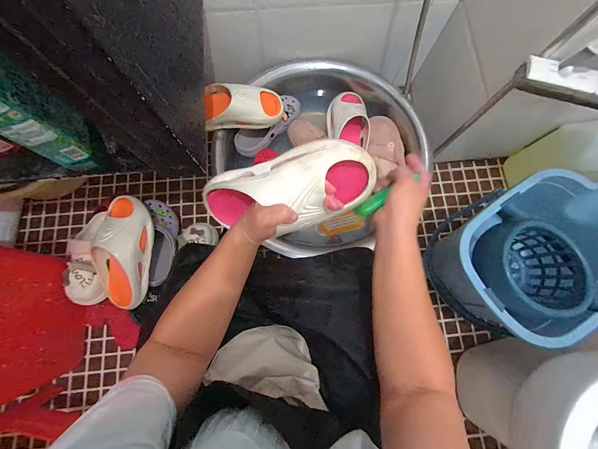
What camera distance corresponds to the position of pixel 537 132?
730 millimetres

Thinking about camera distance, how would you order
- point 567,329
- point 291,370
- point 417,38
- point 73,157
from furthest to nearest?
point 417,38 → point 567,329 → point 73,157 → point 291,370

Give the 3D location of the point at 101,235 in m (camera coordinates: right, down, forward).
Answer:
(-0.455, 0.025, 0.592)

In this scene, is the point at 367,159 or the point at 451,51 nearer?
the point at 367,159

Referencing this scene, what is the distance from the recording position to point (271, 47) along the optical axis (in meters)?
0.717

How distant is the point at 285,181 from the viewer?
32.1 cm

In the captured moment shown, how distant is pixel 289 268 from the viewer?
0.456 meters

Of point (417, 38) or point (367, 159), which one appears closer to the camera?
point (367, 159)

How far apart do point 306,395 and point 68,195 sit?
3.099 feet

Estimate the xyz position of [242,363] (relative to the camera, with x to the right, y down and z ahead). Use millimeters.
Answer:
(-81, 199, 369)

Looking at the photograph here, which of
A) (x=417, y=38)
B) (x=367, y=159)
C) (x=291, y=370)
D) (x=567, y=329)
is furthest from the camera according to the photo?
(x=417, y=38)

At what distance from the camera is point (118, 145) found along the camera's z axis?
18.87 inches

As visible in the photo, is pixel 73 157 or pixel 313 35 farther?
pixel 313 35

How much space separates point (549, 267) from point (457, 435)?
1.621 feet

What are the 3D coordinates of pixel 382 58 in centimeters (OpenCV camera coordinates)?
(26.4, -52.5, 81.3)

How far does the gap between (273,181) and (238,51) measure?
587 millimetres

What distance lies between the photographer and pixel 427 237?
31.81 inches

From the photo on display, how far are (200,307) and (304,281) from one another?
0.179m

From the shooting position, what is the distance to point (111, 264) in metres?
0.636

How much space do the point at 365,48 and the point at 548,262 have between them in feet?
2.389

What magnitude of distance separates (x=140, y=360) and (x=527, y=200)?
2.961 ft

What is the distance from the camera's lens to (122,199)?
626 millimetres

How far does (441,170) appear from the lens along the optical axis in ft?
2.871
